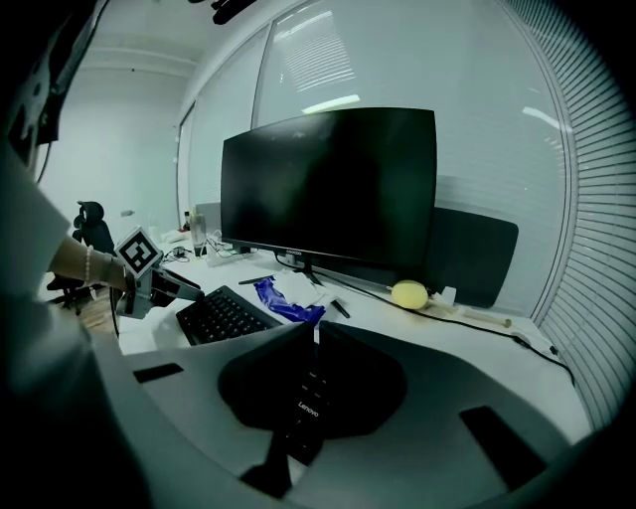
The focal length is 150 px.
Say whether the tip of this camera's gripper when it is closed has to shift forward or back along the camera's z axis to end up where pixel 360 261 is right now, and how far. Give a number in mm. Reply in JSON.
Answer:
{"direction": "forward", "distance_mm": 228}

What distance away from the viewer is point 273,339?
74 mm

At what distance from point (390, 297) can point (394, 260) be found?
129mm

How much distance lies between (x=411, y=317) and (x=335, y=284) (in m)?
0.224

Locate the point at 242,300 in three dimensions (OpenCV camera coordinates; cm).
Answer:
(-16.2, 11.3, 29.3)

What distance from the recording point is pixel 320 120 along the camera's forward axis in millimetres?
298

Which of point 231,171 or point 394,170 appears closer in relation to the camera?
point 394,170

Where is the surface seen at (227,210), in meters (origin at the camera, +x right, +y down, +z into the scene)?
(-0.309, -0.128, 0.455)

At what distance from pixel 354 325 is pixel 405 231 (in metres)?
0.227

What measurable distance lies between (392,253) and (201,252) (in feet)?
2.464

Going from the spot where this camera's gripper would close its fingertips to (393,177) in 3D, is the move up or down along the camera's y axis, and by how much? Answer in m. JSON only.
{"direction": "up", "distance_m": 0.200}

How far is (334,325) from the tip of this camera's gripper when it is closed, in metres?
0.020

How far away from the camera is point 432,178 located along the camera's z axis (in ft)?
0.817

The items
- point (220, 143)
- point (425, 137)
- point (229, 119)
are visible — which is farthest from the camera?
point (220, 143)

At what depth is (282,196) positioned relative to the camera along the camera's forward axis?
37.2 centimetres

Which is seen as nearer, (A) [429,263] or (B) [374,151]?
(B) [374,151]

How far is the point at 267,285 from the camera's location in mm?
343

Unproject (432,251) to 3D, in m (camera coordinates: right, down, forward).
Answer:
(0.293, 0.008, 0.333)

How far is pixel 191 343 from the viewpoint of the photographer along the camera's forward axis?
18.2cm

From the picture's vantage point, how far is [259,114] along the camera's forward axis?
1.984 feet

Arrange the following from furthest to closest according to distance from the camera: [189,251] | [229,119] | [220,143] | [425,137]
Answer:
[220,143], [229,119], [189,251], [425,137]

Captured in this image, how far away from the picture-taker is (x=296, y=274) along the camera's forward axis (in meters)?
0.388

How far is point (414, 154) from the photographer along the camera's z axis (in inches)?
9.86

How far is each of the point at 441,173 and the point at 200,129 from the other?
6.422ft

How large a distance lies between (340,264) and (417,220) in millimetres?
272

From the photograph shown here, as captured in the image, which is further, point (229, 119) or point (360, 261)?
point (229, 119)

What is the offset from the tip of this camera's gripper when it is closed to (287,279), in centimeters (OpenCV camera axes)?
(-7.0, 2.6, 25.6)
